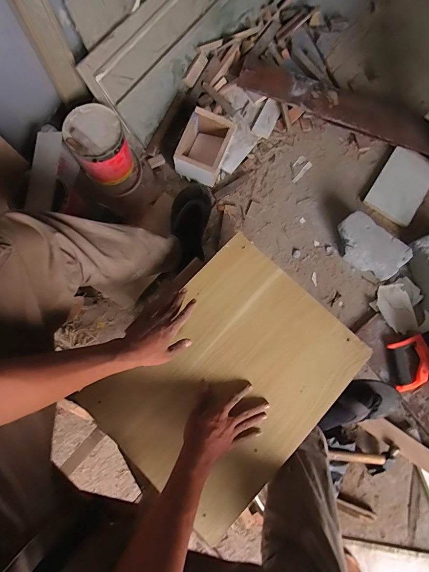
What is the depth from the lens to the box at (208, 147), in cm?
94.3
